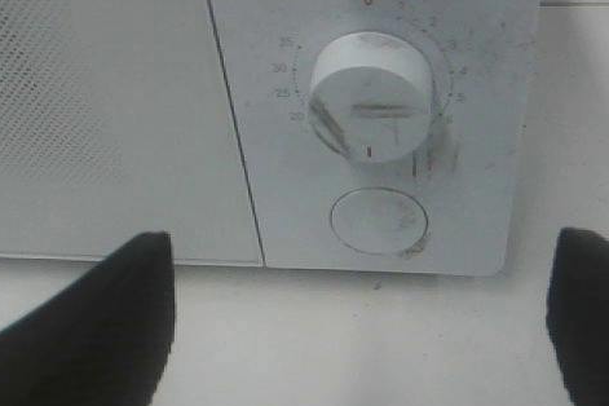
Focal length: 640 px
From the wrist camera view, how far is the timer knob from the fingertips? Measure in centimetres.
6.9
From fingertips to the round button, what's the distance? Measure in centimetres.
11.3
